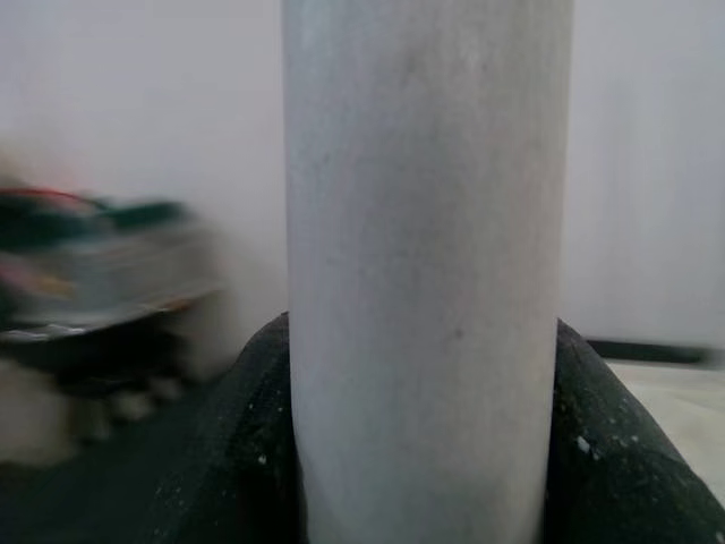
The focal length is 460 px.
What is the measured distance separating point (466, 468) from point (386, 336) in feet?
0.061

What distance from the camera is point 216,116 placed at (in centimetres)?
82.7

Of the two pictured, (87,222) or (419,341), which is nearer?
(419,341)

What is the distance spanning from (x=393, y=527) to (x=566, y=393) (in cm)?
3.0

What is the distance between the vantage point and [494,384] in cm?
5.5

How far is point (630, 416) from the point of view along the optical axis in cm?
6.1

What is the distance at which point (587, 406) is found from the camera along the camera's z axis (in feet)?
0.203

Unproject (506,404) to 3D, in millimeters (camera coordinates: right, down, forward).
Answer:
(17, 17, 55)

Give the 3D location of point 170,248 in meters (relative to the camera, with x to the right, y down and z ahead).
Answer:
(-0.391, -0.037, 0.931)

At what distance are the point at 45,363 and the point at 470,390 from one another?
1047mm

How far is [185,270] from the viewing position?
36.90 inches

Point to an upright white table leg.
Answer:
(425, 261)

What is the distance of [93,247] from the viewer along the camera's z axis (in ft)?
2.763

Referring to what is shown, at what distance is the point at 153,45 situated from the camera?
2.719 feet

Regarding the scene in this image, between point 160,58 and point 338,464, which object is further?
point 160,58

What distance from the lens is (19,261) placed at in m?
0.838
